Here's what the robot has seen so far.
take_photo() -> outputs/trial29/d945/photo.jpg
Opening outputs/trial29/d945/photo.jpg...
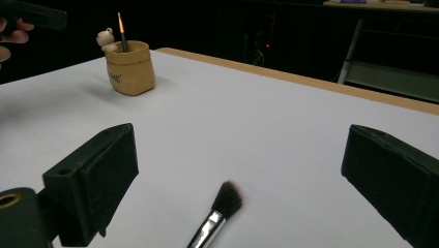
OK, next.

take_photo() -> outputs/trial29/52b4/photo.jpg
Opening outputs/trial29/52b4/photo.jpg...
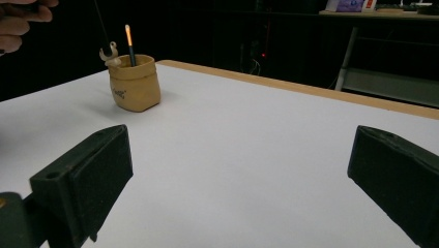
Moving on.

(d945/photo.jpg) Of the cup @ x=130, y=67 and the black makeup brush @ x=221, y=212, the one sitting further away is the cup.
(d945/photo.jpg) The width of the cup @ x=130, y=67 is 8 cm.
